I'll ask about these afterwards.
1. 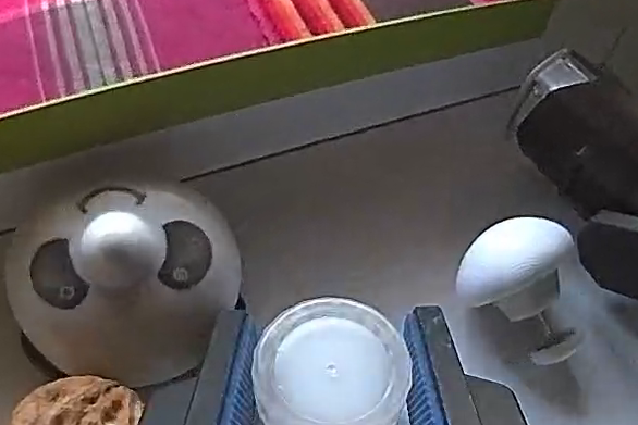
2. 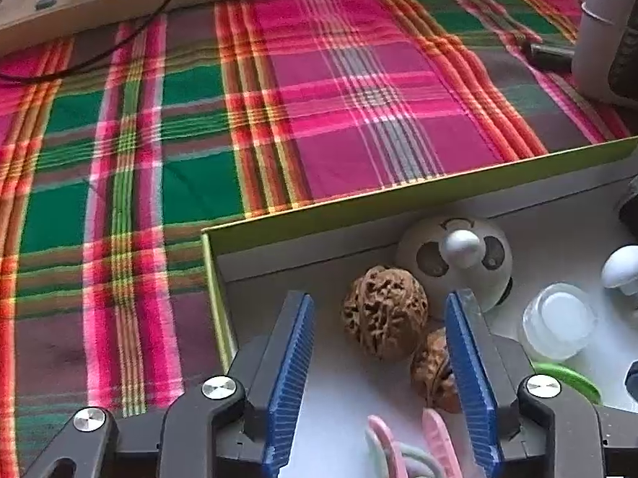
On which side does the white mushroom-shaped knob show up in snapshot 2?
right
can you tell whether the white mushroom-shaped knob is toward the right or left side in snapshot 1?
left
